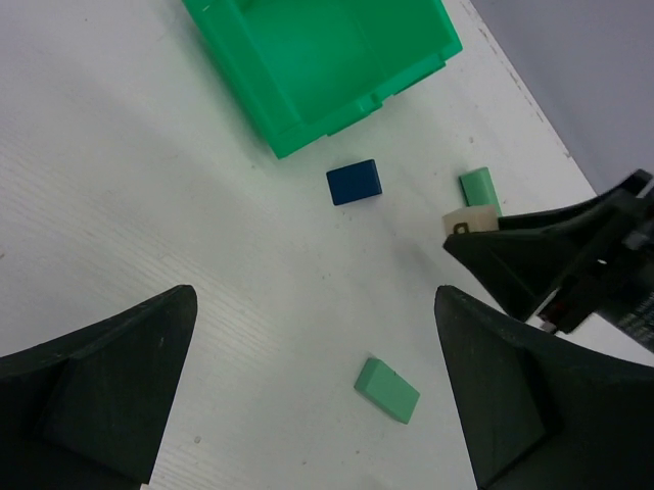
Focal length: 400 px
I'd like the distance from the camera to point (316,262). 31.4 cm
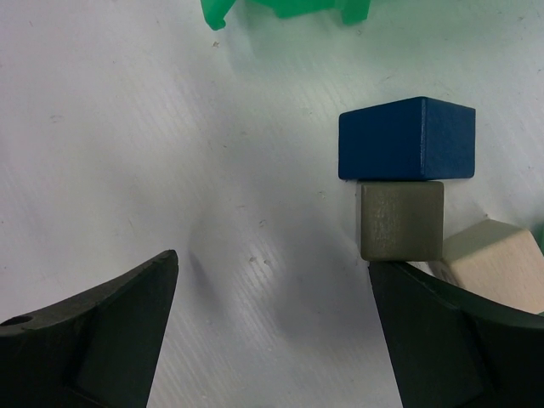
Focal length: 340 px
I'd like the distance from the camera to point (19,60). 17.3 cm
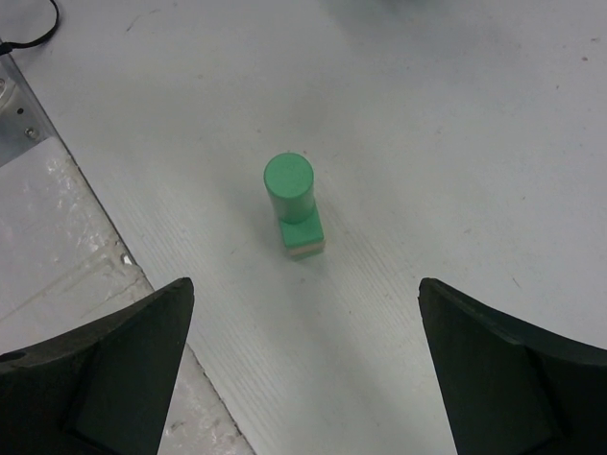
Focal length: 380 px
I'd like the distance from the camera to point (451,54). 39.2 cm
